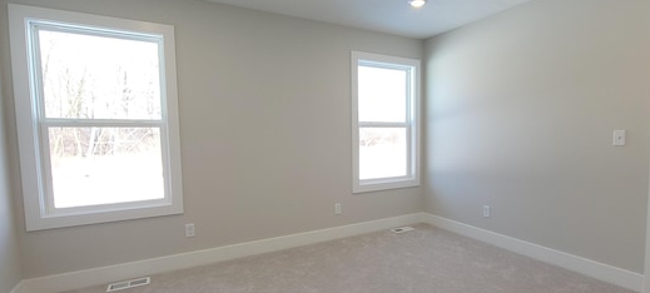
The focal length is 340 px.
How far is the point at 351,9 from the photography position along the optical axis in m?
3.32

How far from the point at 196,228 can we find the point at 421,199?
2.75 meters

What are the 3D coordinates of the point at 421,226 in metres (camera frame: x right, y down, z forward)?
(1.24, 1.02, 4.25)

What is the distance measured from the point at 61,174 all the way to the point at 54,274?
78 cm

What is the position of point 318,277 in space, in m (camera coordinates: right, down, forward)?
(-0.04, 1.10, 2.85)

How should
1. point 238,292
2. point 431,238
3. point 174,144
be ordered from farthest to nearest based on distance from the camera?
1. point 431,238
2. point 174,144
3. point 238,292

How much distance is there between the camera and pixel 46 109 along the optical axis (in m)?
2.83

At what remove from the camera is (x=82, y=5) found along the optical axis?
9.27 feet

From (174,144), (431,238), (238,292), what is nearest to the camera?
(238,292)

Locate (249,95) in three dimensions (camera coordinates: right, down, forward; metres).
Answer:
(-0.71, -0.49, 3.41)

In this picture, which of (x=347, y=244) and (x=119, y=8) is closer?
(x=119, y=8)

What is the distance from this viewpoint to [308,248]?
141 inches

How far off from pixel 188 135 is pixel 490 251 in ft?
10.2

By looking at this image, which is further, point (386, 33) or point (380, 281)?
point (386, 33)

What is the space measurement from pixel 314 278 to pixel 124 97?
2209 millimetres

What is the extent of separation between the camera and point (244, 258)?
336 centimetres

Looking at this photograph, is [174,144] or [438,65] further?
[438,65]

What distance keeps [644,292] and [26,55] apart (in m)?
4.81

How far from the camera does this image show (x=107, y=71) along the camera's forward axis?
9.87ft

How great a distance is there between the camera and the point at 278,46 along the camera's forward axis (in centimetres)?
354

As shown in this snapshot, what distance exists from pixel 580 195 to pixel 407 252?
1609 millimetres

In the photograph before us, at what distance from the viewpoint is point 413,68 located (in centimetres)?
431

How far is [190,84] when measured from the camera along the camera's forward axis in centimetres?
317
